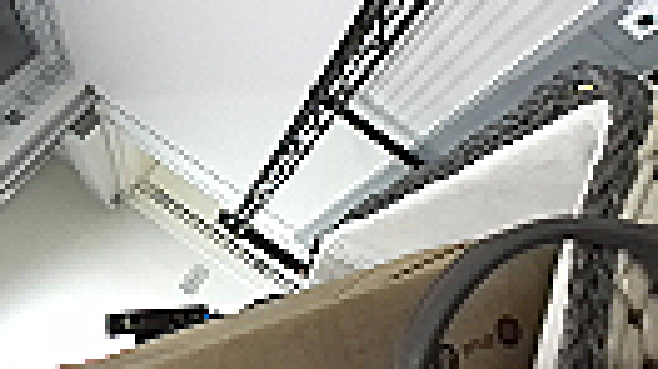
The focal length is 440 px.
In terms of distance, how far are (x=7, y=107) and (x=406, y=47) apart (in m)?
1.27

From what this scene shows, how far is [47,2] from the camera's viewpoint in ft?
3.81

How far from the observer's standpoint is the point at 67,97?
1.42 m

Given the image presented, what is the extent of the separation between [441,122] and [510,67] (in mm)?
176

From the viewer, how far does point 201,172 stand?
1.60m

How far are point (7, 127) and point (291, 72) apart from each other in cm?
99.2

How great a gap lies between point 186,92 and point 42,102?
0.54m

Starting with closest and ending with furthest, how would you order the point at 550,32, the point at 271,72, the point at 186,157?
the point at 550,32
the point at 271,72
the point at 186,157

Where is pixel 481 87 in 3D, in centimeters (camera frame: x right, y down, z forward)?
(24.2, -15.4, 69.2)

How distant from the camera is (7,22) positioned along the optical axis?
1.33m

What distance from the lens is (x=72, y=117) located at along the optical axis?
143.4 cm

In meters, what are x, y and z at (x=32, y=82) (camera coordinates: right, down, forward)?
(-0.931, -0.321, 1.388)

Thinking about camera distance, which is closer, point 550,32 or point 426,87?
point 550,32

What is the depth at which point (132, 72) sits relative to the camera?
1.27 metres

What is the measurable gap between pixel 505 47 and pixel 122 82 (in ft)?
3.78

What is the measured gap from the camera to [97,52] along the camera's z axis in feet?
4.16

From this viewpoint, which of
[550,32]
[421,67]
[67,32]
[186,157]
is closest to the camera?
[550,32]

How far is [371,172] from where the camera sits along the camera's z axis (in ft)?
3.52

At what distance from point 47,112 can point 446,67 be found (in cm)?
127.7

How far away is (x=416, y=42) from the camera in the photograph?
2.271 feet

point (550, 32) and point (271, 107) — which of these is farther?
point (271, 107)

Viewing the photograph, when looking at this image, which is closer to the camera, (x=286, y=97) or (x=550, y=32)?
(x=550, y=32)

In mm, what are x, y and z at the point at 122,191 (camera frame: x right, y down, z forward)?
(-1196, 44, 2538)
